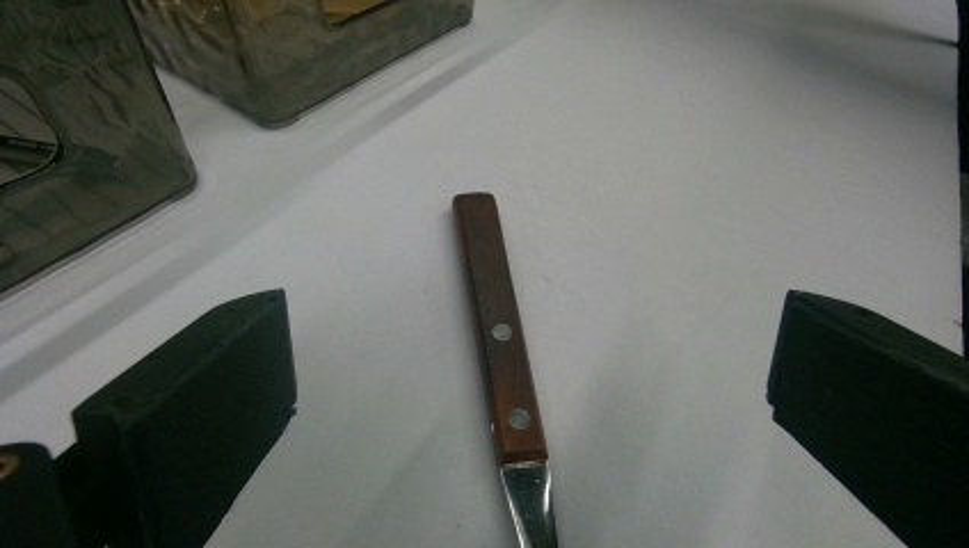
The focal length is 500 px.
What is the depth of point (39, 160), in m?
0.136
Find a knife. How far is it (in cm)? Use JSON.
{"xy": [515, 432], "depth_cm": 12.7}
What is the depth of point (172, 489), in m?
0.056
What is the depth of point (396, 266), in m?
0.169
